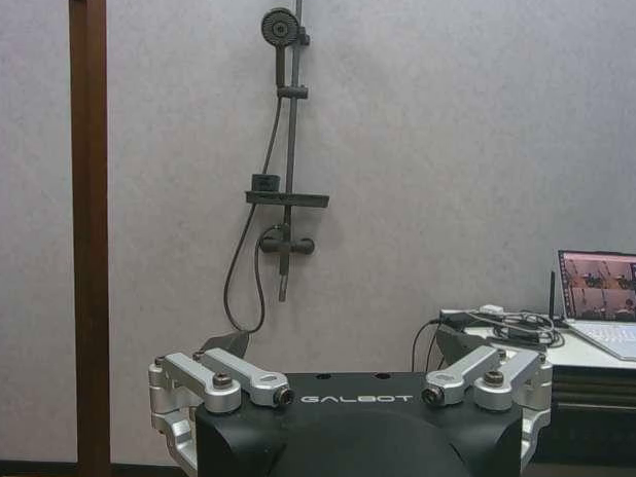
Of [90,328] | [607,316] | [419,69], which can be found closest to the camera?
[90,328]

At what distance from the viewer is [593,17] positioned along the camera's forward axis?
1.427m

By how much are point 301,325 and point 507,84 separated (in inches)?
45.49

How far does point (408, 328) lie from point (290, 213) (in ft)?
2.022

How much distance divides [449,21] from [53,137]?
4.843ft

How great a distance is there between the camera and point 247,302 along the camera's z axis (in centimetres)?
150.9

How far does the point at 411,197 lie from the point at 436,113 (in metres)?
0.315

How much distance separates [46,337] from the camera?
4.992 feet

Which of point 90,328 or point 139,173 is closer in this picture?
point 90,328

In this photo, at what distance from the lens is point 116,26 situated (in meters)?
1.434

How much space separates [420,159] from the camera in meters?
1.468

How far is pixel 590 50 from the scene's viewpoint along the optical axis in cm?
143.6

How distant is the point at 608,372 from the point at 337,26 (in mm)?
1346

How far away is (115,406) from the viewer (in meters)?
1.542

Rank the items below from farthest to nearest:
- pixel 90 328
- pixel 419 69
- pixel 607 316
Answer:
pixel 419 69
pixel 607 316
pixel 90 328

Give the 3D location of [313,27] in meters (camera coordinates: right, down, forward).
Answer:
(-0.015, -0.746, 1.432)

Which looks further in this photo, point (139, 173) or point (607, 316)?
point (139, 173)

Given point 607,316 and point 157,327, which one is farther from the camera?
point 157,327

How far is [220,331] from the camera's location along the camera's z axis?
151.8 cm

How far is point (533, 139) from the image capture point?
146.1cm

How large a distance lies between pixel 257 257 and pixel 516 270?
0.960m

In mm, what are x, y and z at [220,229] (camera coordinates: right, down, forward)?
(-354, -32, 1488)

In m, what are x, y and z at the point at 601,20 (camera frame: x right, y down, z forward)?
(1.007, -0.777, 1.427)
